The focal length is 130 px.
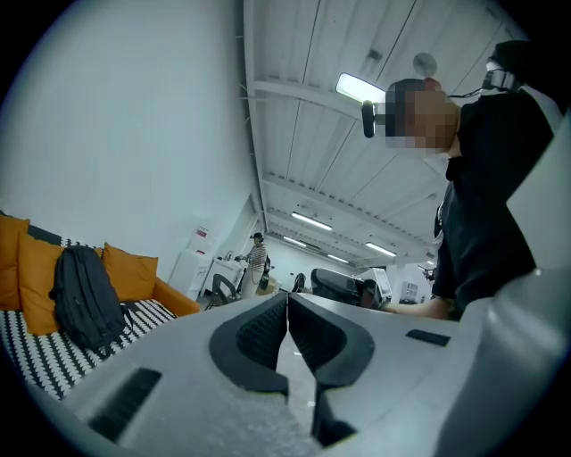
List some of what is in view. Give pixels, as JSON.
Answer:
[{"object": "backpack", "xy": [83, 301]}]

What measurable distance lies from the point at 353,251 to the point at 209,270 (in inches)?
178.03

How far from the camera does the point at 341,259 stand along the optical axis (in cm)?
464.5

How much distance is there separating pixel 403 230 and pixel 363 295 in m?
3.75

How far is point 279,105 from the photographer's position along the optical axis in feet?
4.52

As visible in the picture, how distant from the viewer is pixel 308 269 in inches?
189.43

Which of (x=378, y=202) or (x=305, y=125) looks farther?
(x=378, y=202)

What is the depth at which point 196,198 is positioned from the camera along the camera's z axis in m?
1.38

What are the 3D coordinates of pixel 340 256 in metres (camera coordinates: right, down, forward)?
(2.043, 1.042, 4.678)

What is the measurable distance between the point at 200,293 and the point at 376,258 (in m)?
5.32

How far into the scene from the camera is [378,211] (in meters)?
2.56

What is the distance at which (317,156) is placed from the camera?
1.98 metres

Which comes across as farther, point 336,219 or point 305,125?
point 336,219

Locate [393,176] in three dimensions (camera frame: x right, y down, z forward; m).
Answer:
(1.657, -0.794, 1.664)

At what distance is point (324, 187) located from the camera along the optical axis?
2615 millimetres

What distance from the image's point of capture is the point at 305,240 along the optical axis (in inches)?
188.09

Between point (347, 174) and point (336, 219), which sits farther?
point (336, 219)

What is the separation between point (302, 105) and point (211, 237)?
195.1 cm
